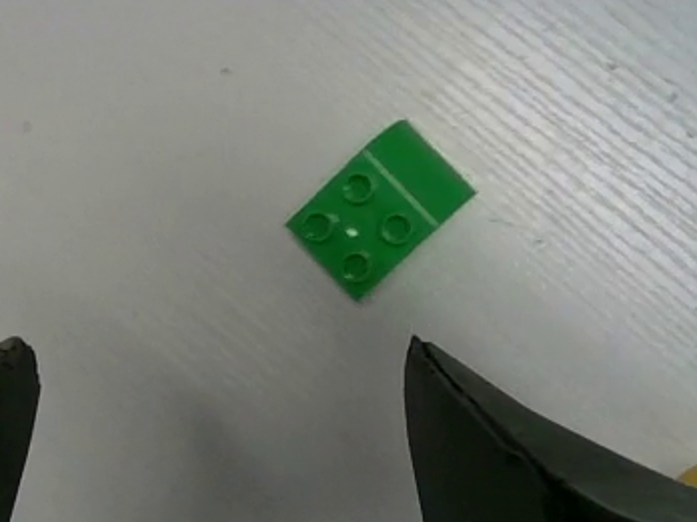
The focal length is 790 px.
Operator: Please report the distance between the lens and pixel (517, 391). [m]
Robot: 0.243 metres
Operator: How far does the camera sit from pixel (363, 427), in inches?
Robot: 9.8 inches
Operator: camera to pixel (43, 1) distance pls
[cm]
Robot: 25.9 centimetres
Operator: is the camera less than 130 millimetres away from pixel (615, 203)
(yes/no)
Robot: no
